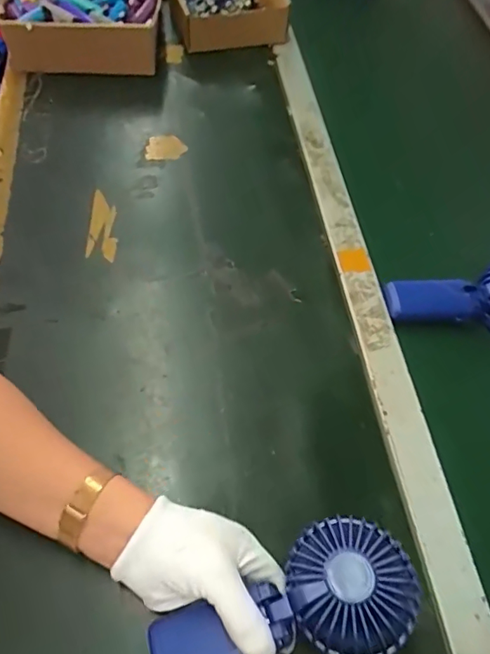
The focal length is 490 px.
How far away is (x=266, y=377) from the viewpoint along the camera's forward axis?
0.471m

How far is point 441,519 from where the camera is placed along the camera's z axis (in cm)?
41.9

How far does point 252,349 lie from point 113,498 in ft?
0.678

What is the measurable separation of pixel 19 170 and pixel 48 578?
452 millimetres

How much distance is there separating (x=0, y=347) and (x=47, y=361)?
0.156ft

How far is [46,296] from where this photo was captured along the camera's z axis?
0.494 meters

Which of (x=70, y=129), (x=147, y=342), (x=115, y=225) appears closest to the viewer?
(x=147, y=342)

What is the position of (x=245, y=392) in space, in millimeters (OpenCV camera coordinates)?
(0, 62, 460)

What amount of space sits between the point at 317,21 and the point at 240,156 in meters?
0.569

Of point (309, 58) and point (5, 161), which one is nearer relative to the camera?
point (5, 161)

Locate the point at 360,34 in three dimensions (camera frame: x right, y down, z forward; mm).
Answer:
(241, -612, 1034)

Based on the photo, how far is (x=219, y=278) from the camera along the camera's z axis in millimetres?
522

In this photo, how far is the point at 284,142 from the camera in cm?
62.7

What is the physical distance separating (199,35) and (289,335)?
48.3 cm

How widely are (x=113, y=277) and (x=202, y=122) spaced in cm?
27.5

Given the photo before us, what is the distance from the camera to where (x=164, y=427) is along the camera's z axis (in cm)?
43.5

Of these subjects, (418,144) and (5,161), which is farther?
(418,144)

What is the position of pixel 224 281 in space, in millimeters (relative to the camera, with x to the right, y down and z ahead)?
(-23, -48, 519)

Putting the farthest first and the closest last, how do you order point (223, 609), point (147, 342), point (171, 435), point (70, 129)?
point (70, 129), point (147, 342), point (171, 435), point (223, 609)

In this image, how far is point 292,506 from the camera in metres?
0.418

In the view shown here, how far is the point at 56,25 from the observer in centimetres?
59.7

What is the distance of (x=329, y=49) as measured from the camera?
1.055m

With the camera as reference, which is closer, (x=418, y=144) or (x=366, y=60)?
(x=366, y=60)
